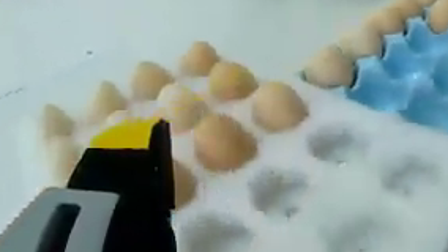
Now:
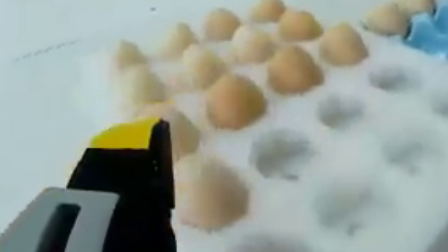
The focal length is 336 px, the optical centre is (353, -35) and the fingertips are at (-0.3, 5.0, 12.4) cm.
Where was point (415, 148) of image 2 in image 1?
[366, 224]
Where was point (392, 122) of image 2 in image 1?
[335, 197]
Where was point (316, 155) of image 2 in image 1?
[254, 238]
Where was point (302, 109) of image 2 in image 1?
[234, 187]
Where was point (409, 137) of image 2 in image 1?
[358, 211]
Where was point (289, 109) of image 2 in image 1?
[220, 188]
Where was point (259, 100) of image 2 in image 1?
[188, 177]
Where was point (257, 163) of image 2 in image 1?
[189, 251]
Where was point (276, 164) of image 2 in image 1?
[212, 249]
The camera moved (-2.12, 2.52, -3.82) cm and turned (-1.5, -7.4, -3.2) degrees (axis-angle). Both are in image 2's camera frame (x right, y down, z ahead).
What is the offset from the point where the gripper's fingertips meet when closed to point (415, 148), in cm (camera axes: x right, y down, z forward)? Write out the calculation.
Match in image 1: (366, 224)
Lens distortion: too large to triangulate
Depth by eye ≈ 17.1 cm
Right of the camera ≈ 3.6 cm
Down from the camera ≈ 10.6 cm
Offset = (right, down, depth) - fingertips = (3.6, 10.6, 17.1) - (-0.3, 5.0, 12.4) = (3.9, 5.6, 4.7) cm
Is that point where the fingertips would close? no
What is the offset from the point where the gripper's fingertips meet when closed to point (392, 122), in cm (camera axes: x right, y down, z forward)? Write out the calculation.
Match in image 1: (335, 197)
Lens distortion: too large to triangulate
Depth by eye ≈ 19.3 cm
Right of the camera ≈ 2.4 cm
Down from the camera ≈ 9.8 cm
Offset = (right, down, depth) - fingertips = (2.4, 9.8, 19.3) - (-0.3, 5.0, 12.4) = (2.7, 4.8, 6.9) cm
Is that point where the fingertips would close? no
